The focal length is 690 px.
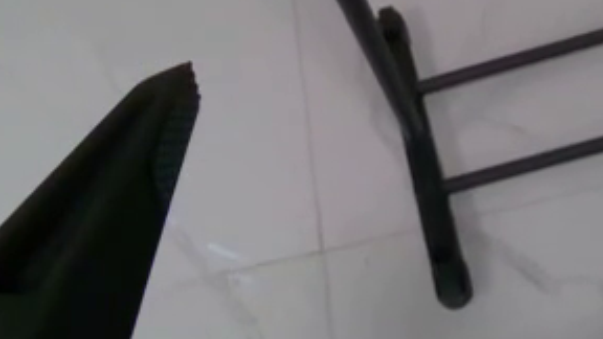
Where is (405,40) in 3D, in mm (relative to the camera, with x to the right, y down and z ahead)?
(136, -168, 875)

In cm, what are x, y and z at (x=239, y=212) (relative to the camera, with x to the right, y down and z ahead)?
(-7.2, 5.1, 87.5)

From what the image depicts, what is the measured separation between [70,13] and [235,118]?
36.5 cm

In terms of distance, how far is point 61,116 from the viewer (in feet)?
3.37

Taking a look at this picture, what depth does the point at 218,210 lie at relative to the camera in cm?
88.6

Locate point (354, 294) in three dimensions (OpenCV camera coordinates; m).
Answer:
(0.063, 0.139, 0.786)

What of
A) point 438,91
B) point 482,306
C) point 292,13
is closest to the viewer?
point 482,306

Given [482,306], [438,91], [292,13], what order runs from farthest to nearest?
[292,13] > [438,91] > [482,306]

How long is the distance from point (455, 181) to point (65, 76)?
1.984 feet

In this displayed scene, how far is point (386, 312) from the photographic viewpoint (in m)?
0.77

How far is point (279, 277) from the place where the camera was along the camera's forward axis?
2.703 feet

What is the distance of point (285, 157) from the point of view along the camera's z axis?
884 mm

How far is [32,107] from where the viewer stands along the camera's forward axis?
41.42 inches

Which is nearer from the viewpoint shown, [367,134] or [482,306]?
[482,306]

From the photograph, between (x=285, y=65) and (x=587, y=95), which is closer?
(x=587, y=95)

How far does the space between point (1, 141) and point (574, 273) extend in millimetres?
804

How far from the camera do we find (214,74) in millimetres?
968

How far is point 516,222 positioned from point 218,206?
366mm

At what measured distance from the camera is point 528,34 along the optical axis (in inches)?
33.17

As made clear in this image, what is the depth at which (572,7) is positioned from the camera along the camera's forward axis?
0.84m

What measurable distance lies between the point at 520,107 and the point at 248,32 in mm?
404

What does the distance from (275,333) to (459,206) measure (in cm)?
25.3
